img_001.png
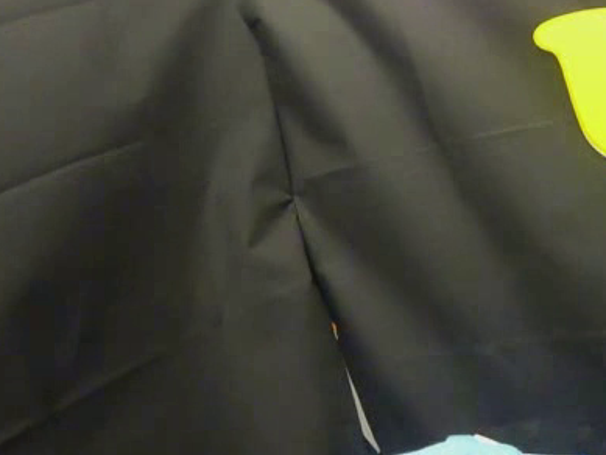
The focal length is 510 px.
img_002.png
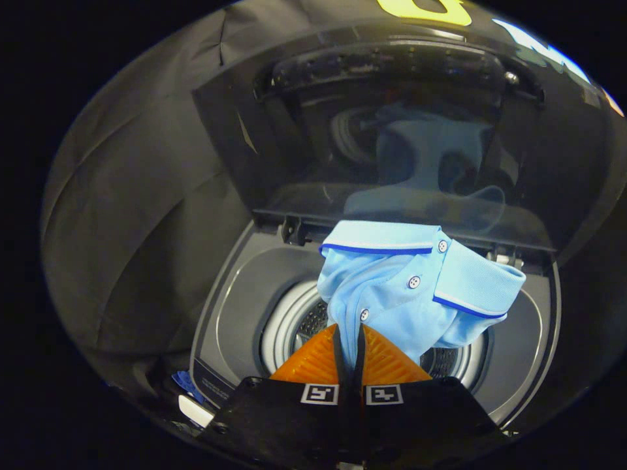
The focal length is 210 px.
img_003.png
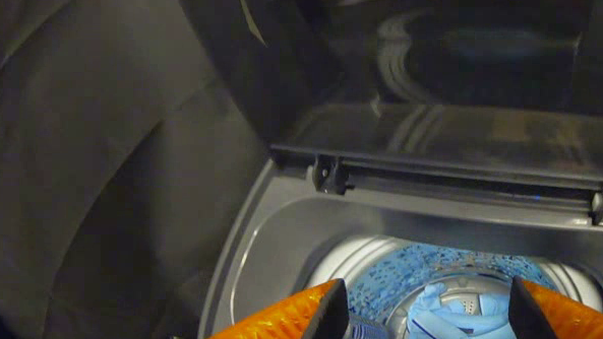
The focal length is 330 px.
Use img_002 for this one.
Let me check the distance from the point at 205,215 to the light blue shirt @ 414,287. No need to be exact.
617 millimeters
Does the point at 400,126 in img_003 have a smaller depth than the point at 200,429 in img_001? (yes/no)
yes
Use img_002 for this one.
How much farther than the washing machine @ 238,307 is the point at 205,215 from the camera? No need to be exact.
356 millimeters
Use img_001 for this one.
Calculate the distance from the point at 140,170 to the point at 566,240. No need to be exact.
668 millimeters
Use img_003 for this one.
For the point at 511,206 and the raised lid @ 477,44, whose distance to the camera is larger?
the point at 511,206
